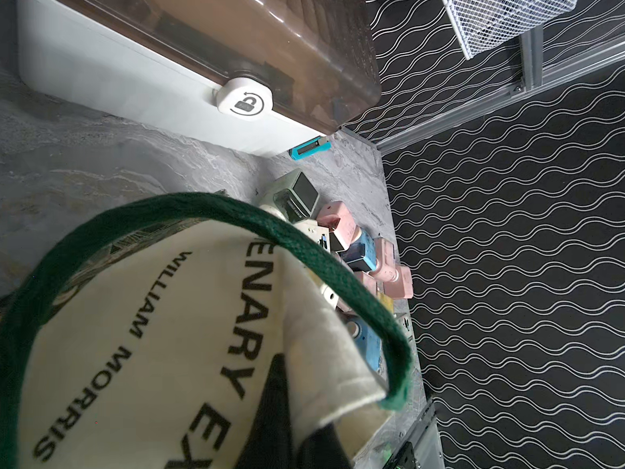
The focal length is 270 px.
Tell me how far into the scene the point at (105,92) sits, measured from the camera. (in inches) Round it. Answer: 9
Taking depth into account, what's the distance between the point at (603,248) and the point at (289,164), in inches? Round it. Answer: 29
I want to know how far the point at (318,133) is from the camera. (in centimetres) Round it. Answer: 38
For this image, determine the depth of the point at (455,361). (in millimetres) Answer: 823
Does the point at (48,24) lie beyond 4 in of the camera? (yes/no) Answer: Yes
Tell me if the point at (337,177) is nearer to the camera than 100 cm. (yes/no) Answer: Yes
